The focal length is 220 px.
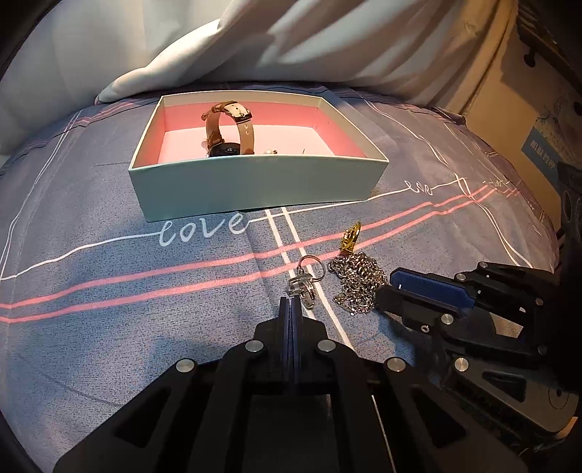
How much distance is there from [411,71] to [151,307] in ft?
2.231

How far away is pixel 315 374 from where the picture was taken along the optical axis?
0.068 meters

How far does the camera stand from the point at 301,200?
0.578ft

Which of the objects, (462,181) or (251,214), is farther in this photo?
(462,181)

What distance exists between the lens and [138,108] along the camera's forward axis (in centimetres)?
23.9

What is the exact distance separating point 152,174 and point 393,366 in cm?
15.3

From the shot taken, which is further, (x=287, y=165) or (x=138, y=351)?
(x=287, y=165)

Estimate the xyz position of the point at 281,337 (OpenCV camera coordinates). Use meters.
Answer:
(-0.004, 0.038, 0.086)

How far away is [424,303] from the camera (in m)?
0.102

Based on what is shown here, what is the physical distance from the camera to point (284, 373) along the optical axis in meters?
0.069

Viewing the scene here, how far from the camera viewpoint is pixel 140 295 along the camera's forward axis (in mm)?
105

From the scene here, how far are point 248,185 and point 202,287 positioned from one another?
74 millimetres

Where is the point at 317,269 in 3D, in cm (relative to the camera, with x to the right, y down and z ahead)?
(1.7, 1.7, 14.9)

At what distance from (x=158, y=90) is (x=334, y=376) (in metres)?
0.450

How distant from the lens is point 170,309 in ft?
0.350

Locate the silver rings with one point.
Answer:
[306,280]

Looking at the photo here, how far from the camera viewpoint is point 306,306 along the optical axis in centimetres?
13.1

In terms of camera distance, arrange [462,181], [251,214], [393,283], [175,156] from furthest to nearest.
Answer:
1. [462,181]
2. [175,156]
3. [251,214]
4. [393,283]
